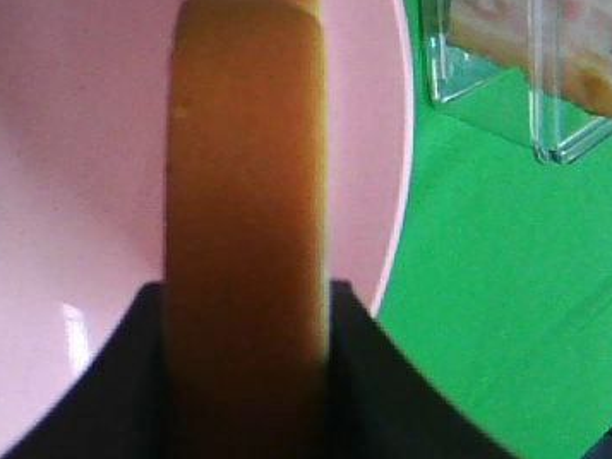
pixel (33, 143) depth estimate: 0.18 m
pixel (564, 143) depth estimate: 0.27 m
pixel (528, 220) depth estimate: 0.36 m
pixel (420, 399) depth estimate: 0.09 m
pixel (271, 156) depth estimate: 0.09 m
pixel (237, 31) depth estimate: 0.09 m
